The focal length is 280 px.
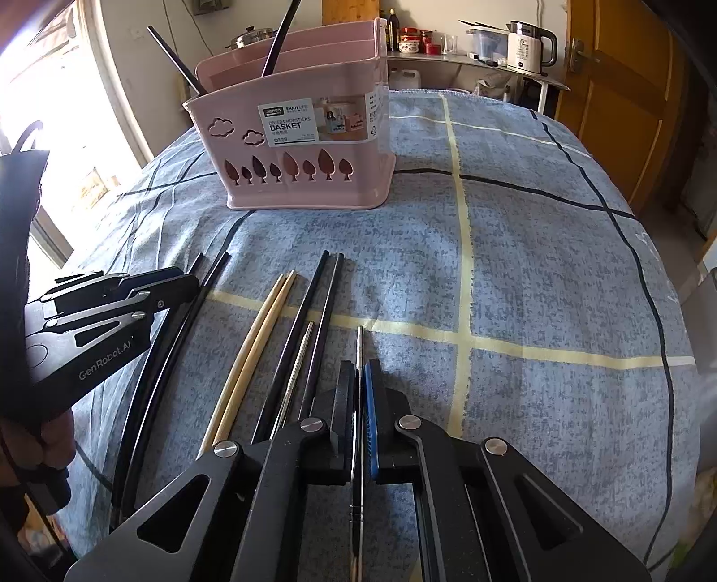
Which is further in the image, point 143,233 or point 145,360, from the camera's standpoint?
point 143,233

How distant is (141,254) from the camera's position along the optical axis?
0.675 ft

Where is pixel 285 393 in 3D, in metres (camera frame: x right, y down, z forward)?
(-0.034, 0.044, 0.124)

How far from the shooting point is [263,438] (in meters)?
0.11

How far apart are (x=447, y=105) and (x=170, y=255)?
1.375ft

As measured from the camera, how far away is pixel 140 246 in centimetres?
21.3

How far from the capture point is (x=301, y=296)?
0.514 feet

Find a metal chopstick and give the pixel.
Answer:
(359, 353)

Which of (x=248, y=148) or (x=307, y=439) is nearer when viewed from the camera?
(x=307, y=439)

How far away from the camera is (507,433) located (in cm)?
10.1

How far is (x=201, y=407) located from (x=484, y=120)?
0.44 metres

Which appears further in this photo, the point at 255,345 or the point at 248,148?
the point at 248,148

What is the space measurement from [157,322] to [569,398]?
260mm

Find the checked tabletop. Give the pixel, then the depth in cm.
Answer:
[537, 278], 14.2 cm

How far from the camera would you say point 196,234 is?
0.20 meters

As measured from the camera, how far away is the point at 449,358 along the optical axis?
0.12 metres

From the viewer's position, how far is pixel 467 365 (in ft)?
0.40

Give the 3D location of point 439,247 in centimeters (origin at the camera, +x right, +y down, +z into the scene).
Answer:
(5.1, -3.3, 16.4)

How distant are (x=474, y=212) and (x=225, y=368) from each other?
0.19 metres
